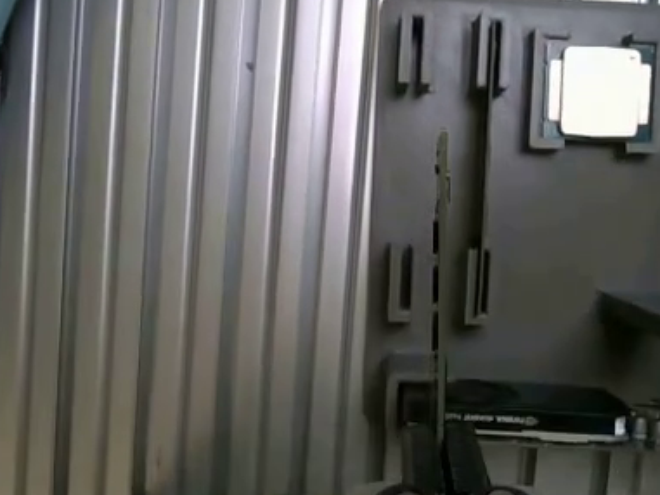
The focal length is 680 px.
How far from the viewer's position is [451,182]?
33.2 cm

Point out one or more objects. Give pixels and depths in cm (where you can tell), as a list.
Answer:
- ram [439, 241]
- gray fixture [556, 276]: 33.2 cm

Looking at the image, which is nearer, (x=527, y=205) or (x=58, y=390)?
(x=527, y=205)

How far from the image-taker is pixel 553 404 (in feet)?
0.903

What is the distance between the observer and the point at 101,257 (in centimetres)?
34.8

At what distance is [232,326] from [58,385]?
0.305 ft

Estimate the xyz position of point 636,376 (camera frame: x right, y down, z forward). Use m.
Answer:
(0.155, 0.065, 0.333)

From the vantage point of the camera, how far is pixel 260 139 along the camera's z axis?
342 millimetres

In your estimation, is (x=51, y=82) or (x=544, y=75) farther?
(x=51, y=82)

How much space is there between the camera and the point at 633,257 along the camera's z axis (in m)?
0.330

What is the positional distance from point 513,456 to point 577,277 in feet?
0.322

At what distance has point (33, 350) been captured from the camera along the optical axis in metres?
0.351

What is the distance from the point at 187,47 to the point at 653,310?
0.816 feet

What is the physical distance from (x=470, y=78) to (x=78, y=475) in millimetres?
279

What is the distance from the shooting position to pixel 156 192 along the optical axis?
0.347 metres

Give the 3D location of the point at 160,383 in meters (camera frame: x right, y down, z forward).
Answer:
(-0.085, 0.068, 0.350)

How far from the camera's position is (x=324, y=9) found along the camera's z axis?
339mm
